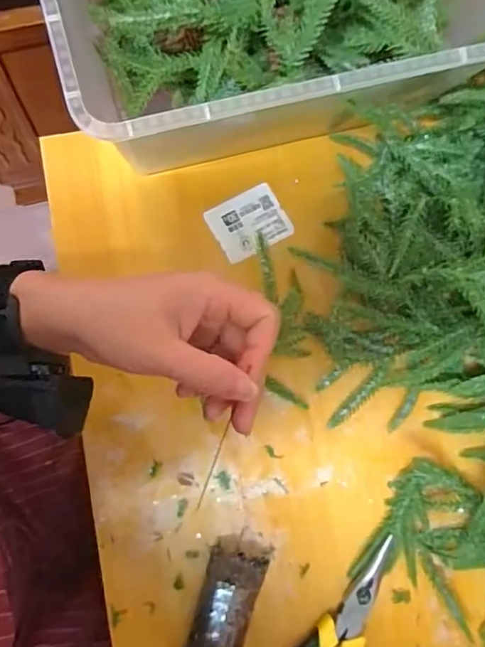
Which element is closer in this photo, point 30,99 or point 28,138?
point 30,99

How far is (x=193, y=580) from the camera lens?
0.379 meters

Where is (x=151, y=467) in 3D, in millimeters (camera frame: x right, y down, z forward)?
(-66, 105, 394)

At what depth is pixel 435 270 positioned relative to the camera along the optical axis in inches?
14.59

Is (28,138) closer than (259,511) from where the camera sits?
No

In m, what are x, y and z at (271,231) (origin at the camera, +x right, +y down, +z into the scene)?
(0.022, -0.072, 0.443)

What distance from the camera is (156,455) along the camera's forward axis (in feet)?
1.300

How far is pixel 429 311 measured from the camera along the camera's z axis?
0.398m

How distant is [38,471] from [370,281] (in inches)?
12.07

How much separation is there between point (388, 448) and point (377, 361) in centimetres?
6.4

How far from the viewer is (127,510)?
0.385 meters

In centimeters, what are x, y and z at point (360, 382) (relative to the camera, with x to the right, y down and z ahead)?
(8.7, 4.4, 41.5)

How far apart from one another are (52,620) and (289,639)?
7.67 inches

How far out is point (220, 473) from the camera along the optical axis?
15.54 inches

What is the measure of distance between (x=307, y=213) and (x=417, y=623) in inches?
12.61

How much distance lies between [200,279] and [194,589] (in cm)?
22.9

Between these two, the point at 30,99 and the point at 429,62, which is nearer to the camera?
the point at 429,62

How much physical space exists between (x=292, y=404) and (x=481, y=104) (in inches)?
9.69

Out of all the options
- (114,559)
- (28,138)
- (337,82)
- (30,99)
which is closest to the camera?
(337,82)

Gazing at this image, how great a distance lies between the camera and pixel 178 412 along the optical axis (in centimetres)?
40.2

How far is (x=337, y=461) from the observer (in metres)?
0.404

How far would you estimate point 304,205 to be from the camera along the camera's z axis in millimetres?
474

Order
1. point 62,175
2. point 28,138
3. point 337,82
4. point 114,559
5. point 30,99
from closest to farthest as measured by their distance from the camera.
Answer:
1. point 337,82
2. point 114,559
3. point 62,175
4. point 30,99
5. point 28,138
